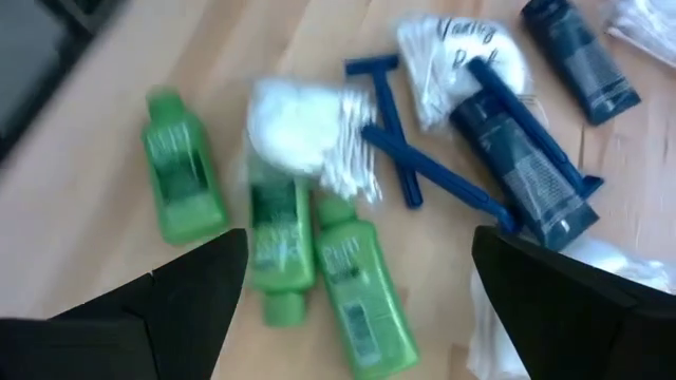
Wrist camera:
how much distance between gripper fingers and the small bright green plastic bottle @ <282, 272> 8.7 cm
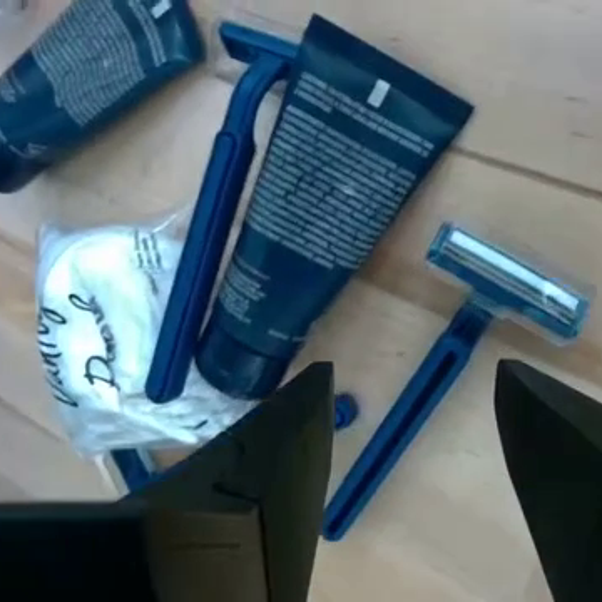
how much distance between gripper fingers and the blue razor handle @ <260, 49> 10.8 cm
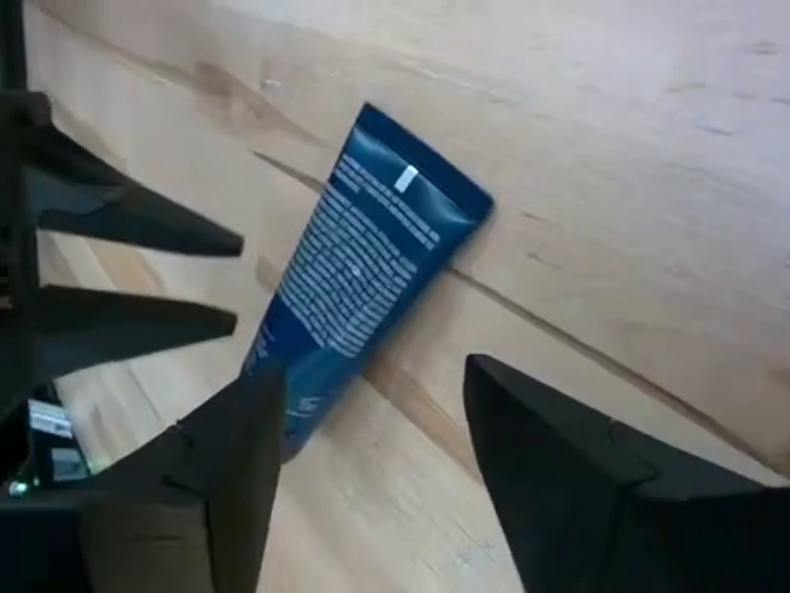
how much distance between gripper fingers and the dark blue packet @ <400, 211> 4.0 cm
